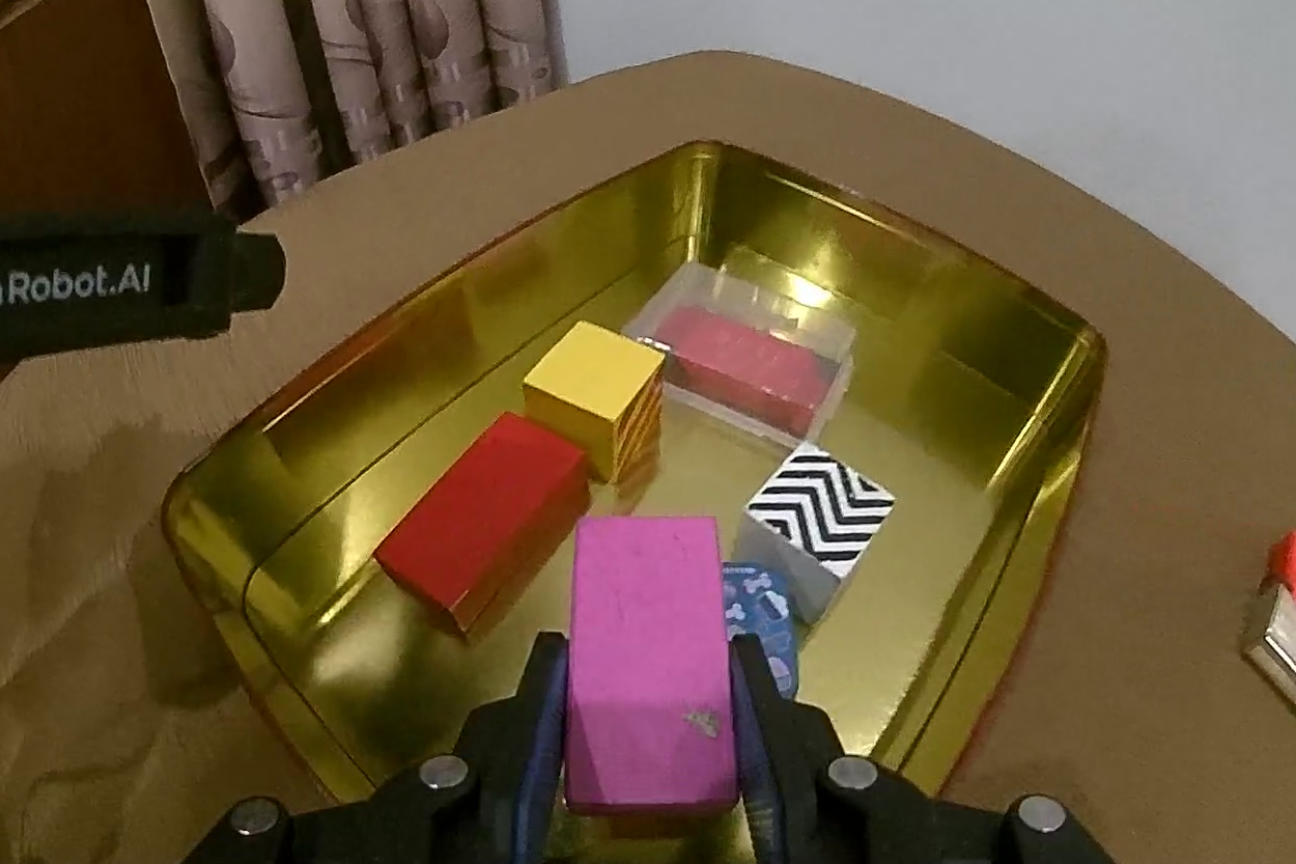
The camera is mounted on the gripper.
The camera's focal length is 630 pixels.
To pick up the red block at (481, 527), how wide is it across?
3.9 cm wide.

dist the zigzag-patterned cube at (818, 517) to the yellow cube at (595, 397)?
Straight line: 7.0 cm.

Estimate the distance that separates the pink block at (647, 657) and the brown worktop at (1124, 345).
27.3 cm or so.

